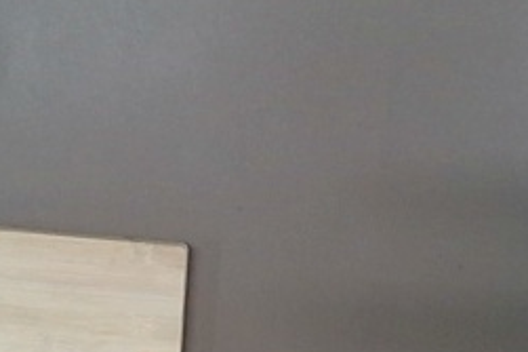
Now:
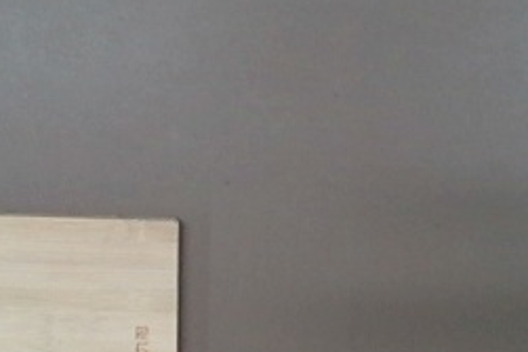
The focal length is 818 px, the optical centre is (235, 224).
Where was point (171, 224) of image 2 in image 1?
[180, 249]
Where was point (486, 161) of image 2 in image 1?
[515, 202]
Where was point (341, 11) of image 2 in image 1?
[371, 37]
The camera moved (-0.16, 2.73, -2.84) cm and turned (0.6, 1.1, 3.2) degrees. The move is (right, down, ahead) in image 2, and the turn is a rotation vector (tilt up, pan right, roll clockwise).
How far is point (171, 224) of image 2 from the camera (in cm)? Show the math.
In image 1: (180, 249)
Lens distortion: small
Corrected for the turn = (180, 249) rotated by (-0.6, -1.1, -3.2) degrees = (166, 261)
Disparity in y = 261 − 224 = 37 px
Pixels from centre = 261 − 224 = 37 px
Depth = (focal length × move down − pixels from centre × move ahead) / disparity = (818 × 2.73 − 37 × (-2.84)) / 37 = (2233.14 − (-105.08)) / 37 = 2338.22 / 37 = 63.2 cm
